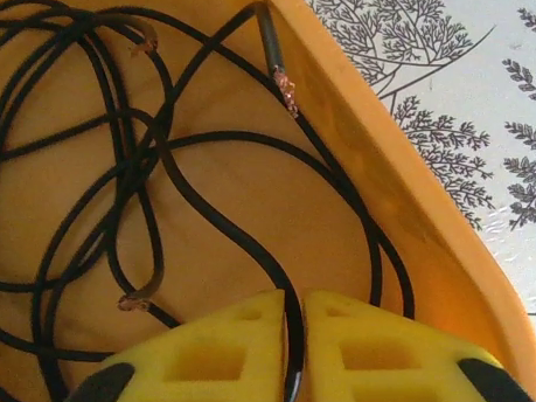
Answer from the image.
(1) How should the TCP move, along its own three axes, to reach the orange tray at pixel (377, 126) (cm)? Format: JSON Count right and down and forward as positive.
Solution: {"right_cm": 1.6, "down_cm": -3.6, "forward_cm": 1.3}
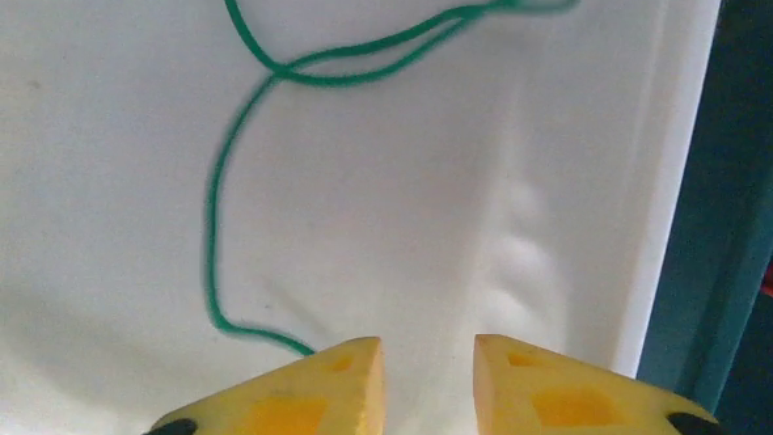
(2) How should the TCP move, along its own three axes, to reach the white tray at pixel (681, 114) (cm)? Format: JSON Positive means right and down and forward.
Solution: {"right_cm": 7.5, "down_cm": -2.2, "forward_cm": 7.1}
